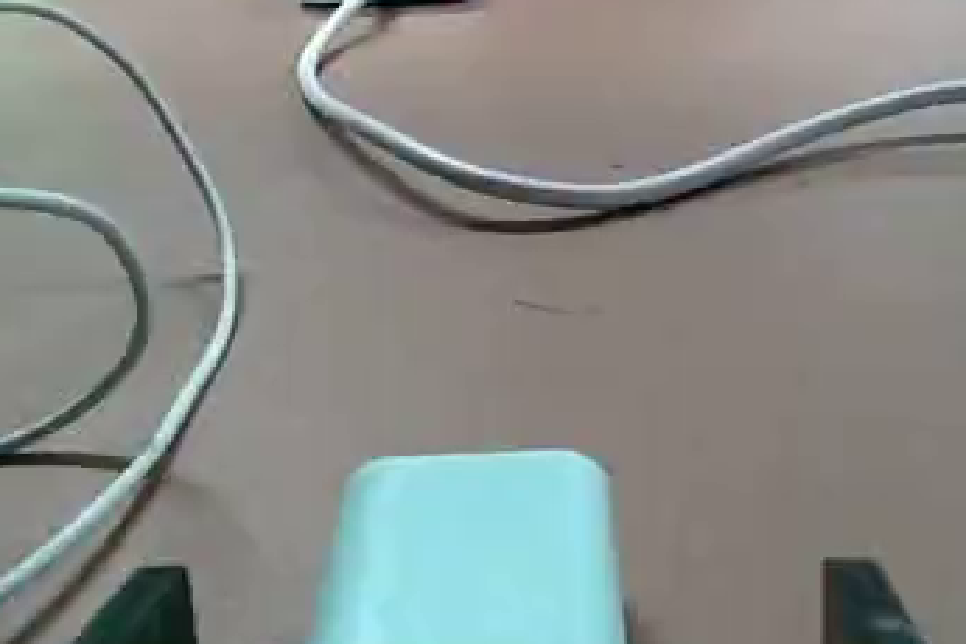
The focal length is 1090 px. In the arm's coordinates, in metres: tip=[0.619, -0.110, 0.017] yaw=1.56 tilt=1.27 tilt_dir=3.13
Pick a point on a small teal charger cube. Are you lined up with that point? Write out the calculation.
Small teal charger cube: at (463, 617)
Going straight down, the gripper lands at: (518, 572)
Gap right in the picture ≈ -0.006 m
Gap up in the picture ≈ -0.017 m
Picture right, in the arm's axes = (cos(yaw), sin(yaw)) = (cos(1.56), sin(1.56)) = (0.011, 1.000)
Picture up, in the arm's axes = (-sin(yaw), cos(yaw)) = (-1.000, 0.011)
Move = gap right × picture right + gap up × picture up = -0.006 × (0.011, 1.000) + (-0.017) × (-1.000, 0.011) = (0.017, -0.006) m
Target = tip + move = (0.619, -0.110) + (0.017, -0.006) = (0.636, -0.116) m
Distance to move = √(0.017² + (-0.006)²) = 0.018 m
Lined up (within 0.02 m)? 0.018 < 0.02, so yes
